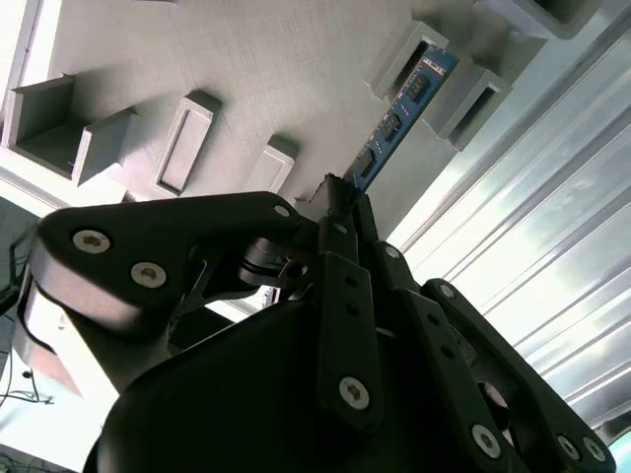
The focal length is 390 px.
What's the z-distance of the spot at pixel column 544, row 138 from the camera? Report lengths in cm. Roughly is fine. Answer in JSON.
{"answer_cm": 21}
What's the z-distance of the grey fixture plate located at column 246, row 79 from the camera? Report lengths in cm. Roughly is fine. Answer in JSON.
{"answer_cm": 20}
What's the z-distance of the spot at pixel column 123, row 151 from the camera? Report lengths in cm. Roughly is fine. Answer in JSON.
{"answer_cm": 22}
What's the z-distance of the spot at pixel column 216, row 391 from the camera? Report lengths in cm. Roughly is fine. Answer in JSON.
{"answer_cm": 6}
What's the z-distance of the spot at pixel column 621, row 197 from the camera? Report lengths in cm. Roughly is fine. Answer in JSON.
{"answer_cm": 22}
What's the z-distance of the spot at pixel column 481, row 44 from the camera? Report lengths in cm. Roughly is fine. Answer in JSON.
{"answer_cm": 18}
